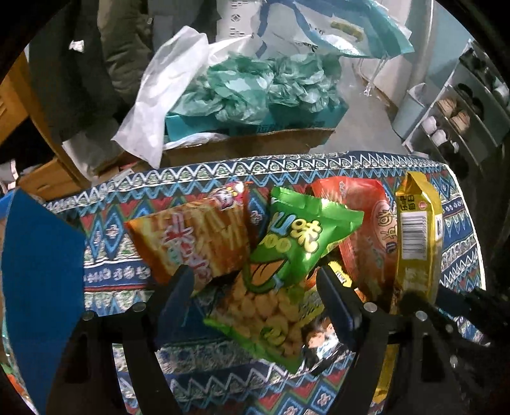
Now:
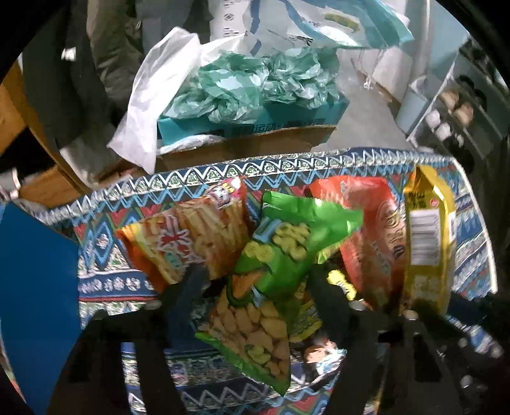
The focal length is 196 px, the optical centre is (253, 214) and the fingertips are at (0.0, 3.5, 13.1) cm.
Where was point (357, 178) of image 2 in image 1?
[354, 179]
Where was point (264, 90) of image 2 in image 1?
[269, 92]
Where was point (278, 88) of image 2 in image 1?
[282, 91]
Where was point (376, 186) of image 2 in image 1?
[372, 187]
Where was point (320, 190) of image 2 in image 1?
[321, 188]
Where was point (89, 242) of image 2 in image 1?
[96, 233]
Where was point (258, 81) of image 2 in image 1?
[264, 84]
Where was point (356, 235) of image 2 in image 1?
[354, 231]
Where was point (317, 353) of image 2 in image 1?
[317, 338]
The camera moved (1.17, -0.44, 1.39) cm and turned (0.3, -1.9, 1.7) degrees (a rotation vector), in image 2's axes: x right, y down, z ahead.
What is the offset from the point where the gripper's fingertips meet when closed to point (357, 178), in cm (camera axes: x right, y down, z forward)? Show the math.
In image 1: (354, 179)
Lens distortion: too large to triangulate
Estimated depth ≈ 16.3 cm
Right of the camera ≈ 9.7 cm
Down from the camera ≈ -3.4 cm
Offset = (right, down, depth) - fingertips = (9.7, -3.4, 16.3) - (0.0, 3.5, 13.1) = (9.7, -6.9, 3.2) cm
Between the fingers? no
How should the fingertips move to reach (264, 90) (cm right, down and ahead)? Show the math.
In image 1: (269, 92)
Lens distortion: too large to triangulate
Estimated depth ≈ 22.7 cm
Right of the camera ≈ 1.4 cm
Down from the camera ≈ -16.9 cm
Offset = (right, down, depth) - fingertips = (1.4, -16.9, 22.7) - (0.0, 3.5, 13.1) = (1.4, -20.4, 9.6) cm
Between the fingers? no
